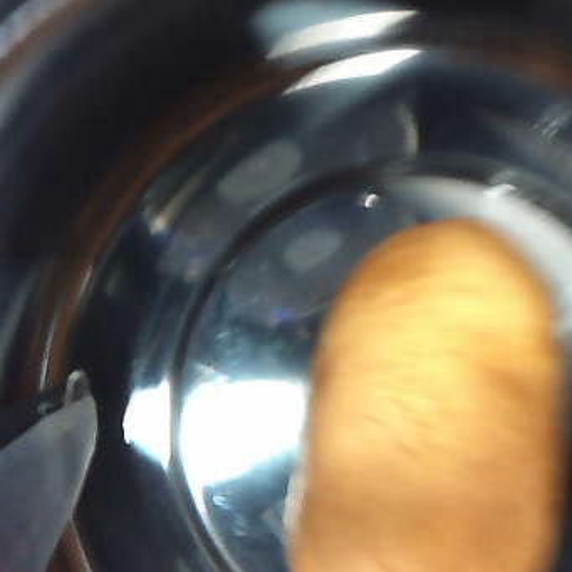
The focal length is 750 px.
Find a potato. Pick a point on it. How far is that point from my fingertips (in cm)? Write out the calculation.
Where the fingertips would meet: pixel (361, 395), depth ≈ 13.4 cm
Potato: pixel (433, 421), depth ≈ 14.3 cm
Ahead = object depth − fingertip depth = 14.3 − 13.4 = 0.9 cm
Right of the fingertips ≈ 1.4 cm
Down from the fingertips ≈ 0.7 cm
Straight-line distance = √(ahead² + right² + down²) = √(0.9² + 1.4² + 0.7²) = 1.8 cm
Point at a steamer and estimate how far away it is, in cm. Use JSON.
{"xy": [15, 185], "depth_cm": 16.0}
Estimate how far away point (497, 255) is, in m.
0.164
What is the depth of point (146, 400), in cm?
21.1
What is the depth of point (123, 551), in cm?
19.5
